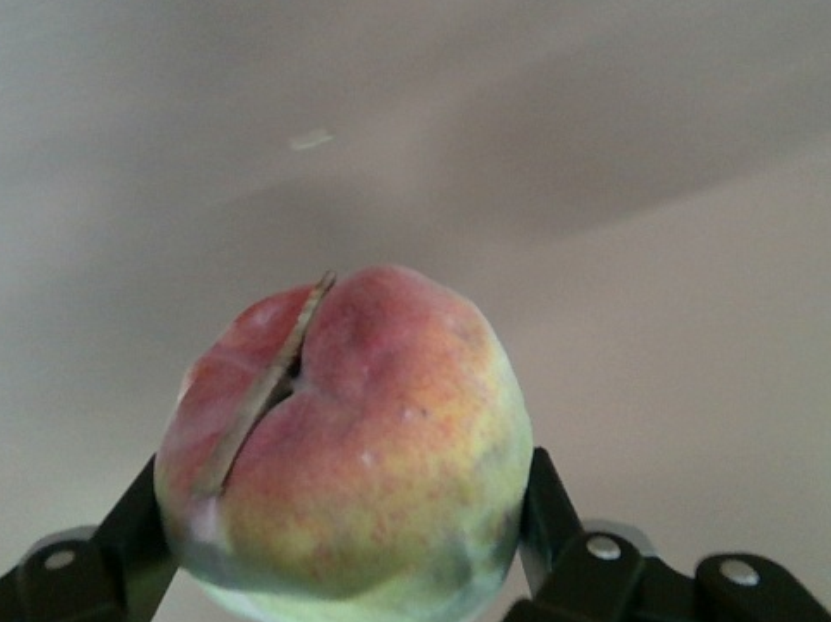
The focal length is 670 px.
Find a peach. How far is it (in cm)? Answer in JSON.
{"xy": [362, 512], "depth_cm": 10.9}
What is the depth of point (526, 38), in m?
0.201
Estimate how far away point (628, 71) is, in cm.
20.7
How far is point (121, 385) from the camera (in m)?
0.306
